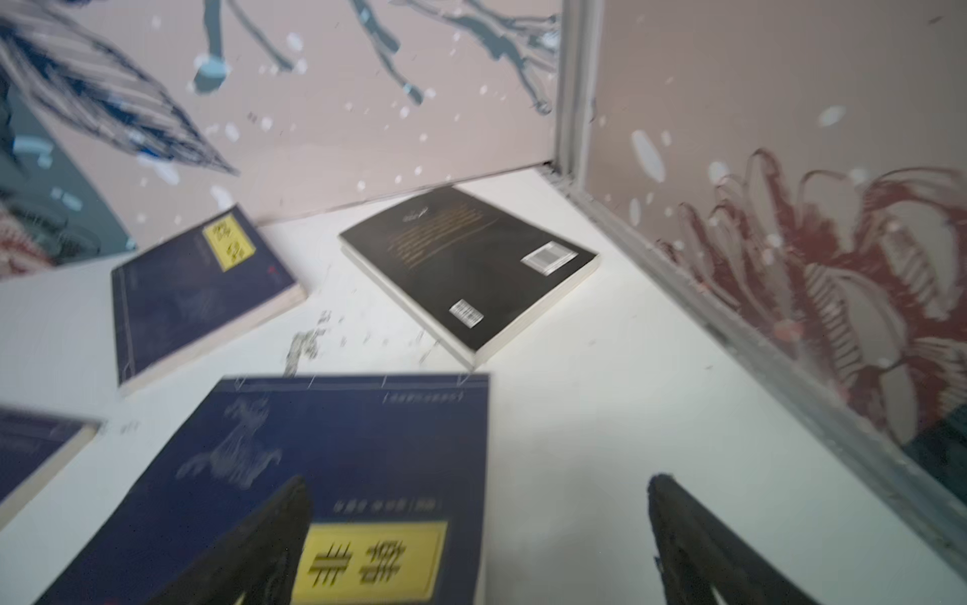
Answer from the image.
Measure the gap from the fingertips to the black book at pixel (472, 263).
21.3 cm.
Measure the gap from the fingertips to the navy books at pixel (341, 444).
12.3 cm.
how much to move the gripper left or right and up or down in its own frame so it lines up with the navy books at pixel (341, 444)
Left by 7.9 cm, down by 6.3 cm.
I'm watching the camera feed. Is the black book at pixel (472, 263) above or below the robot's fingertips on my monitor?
Above.
